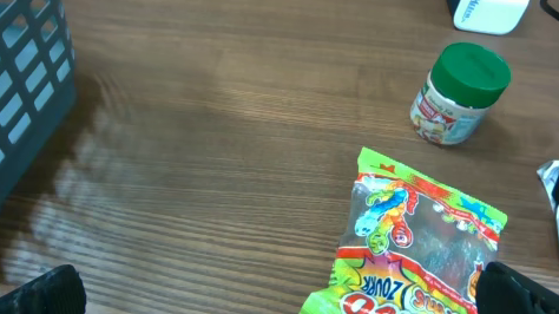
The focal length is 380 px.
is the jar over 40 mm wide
Yes.
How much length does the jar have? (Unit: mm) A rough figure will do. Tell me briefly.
In the real world, the longest dimension of the jar is about 100 mm.
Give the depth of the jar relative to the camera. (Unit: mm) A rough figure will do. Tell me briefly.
Seen from the camera, the jar lies at a depth of 339 mm.
